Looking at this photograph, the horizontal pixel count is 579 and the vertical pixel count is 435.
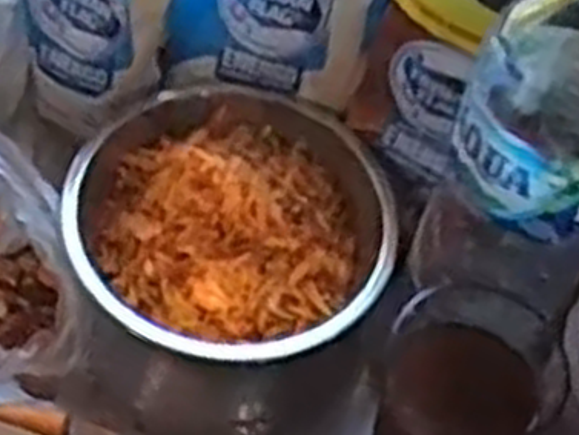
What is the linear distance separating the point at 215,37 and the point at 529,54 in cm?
22.5

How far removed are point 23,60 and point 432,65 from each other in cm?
24.7

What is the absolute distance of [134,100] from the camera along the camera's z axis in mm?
747

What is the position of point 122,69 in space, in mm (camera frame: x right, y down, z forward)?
(-104, -91, 723)

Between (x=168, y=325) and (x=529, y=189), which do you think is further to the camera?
(x=168, y=325)

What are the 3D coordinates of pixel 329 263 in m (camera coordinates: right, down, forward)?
(0.023, 0.027, 0.707)

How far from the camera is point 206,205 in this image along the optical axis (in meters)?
0.669

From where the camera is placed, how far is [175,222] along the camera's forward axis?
67.9 cm

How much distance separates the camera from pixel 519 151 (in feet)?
1.762

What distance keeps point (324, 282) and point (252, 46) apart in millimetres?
153

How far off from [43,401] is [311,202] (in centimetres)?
19.9

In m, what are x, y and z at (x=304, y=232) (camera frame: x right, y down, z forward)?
(0.009, 0.009, 0.704)

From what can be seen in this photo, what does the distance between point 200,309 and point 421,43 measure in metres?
0.196

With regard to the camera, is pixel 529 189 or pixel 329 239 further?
pixel 329 239

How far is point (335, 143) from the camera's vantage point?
2.444 feet

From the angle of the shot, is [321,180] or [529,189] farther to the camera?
[321,180]

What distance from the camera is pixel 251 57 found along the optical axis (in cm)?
73.6

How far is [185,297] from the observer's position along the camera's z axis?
2.230 feet

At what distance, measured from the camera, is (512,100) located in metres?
0.601

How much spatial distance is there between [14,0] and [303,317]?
25.2cm

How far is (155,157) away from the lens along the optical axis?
2.375 ft
